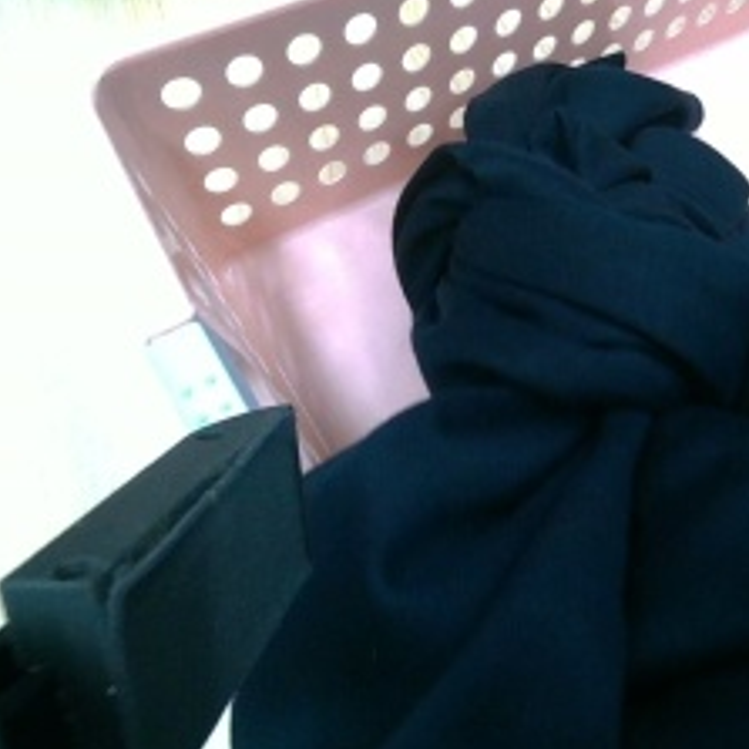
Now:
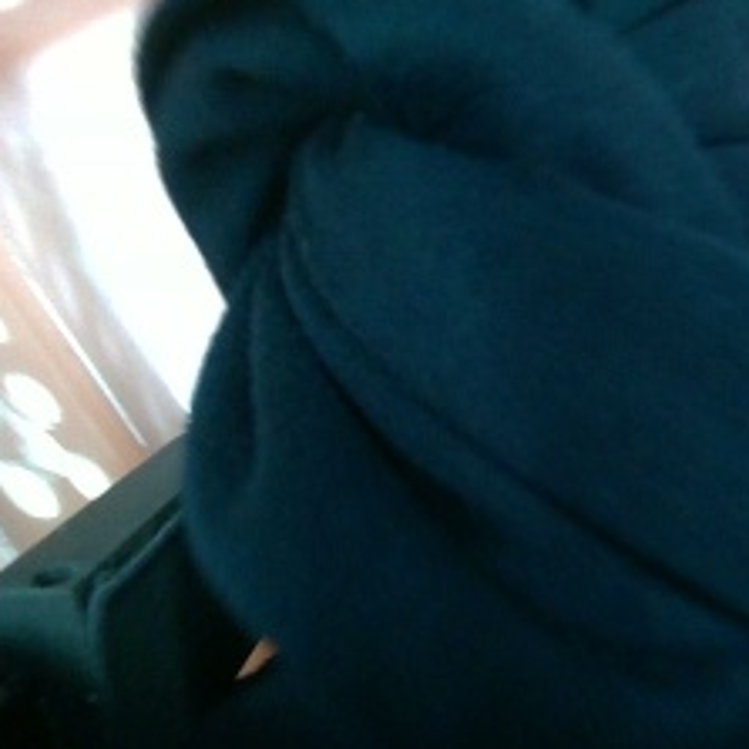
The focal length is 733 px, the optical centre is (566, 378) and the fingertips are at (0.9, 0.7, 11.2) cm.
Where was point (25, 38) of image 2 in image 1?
[286, 224]
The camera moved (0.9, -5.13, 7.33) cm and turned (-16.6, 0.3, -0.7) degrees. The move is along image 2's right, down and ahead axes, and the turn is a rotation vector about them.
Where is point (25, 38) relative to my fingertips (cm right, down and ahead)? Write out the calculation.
Same point in image 1: (286, 224)
Lens distortion: small
With the camera's turn undone = (286, 224) rotated by (16.6, -0.3, 0.7) degrees = (253, -24)
Disparity in x = 253 − 25 = 228 px
Pixels from centre = 253 − 566 = -313 px
Depth = (focal length × move right − pixels from centre × move ahead) / disparity = (733 × 0.9 − (-313) × 7.33) / 228 = (659.7 − (-2294.29)) / 228 = 2953.99 / 228 = 13.0 cm
Right of the camera = (x − centre x) × depth / focal length = (25 − 566) × 13.0 / 733 = -9.6 cm
Down from the camera = (y − centre y) × depth / focal length = (38 − 378) × 13.0 / 733 = -6.0 cm
From the fingertips = (right, down, depth) − fingertips = (-9.6, -6.0, 13.0) − (0.9, 0.7, 11.2) = (-10.5, -6.7, 1.8) cm
Would closing now pinch that exact spot? no
